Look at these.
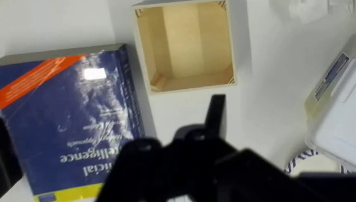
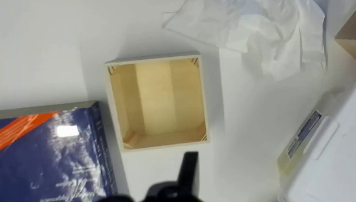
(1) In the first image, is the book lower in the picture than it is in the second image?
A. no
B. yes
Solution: A
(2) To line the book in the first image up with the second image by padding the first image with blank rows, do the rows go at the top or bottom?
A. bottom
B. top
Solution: B
